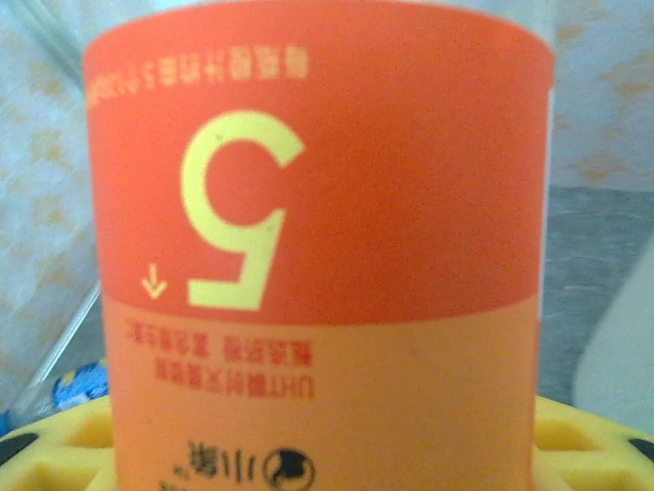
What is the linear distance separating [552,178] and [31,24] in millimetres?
727

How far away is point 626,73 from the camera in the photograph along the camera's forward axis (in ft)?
1.277

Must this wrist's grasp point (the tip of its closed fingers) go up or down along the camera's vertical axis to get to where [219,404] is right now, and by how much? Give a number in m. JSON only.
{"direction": "up", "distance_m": 0.017}

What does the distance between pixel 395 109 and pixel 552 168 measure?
550 mm

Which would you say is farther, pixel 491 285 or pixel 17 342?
pixel 17 342

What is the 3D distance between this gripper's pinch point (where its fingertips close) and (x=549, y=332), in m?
0.413

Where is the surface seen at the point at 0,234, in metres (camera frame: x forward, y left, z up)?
(0.547, 0.457, 0.010)

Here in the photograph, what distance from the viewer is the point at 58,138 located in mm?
601

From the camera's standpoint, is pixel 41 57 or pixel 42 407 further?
pixel 41 57

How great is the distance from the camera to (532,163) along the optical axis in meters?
0.051

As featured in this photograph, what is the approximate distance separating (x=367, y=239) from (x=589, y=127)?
51.3cm

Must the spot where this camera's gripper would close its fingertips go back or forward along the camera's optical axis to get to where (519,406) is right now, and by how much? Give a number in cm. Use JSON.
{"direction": "back", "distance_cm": 4.0}

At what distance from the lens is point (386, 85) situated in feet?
0.137

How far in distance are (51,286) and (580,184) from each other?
786mm

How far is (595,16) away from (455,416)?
444mm

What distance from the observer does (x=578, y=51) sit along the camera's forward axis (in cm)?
38.5

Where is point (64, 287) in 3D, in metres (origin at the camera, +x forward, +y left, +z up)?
(0.641, 0.431, -0.074)

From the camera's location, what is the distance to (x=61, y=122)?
1.972ft

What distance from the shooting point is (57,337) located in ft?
2.045

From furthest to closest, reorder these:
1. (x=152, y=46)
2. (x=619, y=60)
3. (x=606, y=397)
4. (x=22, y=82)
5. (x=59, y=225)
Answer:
(x=59, y=225) > (x=22, y=82) > (x=619, y=60) > (x=606, y=397) > (x=152, y=46)

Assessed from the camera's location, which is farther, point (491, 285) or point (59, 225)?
point (59, 225)

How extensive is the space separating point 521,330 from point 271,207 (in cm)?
3.6

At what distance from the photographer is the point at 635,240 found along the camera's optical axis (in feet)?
1.516

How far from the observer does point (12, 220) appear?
21.97 inches

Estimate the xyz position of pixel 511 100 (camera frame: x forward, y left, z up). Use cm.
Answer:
(4.7, -2.2, 1.7)

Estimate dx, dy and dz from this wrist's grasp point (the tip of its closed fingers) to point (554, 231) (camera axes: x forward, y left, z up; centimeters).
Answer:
(39.8, -27.6, 4.8)

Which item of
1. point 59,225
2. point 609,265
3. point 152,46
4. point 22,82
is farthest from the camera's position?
point 59,225
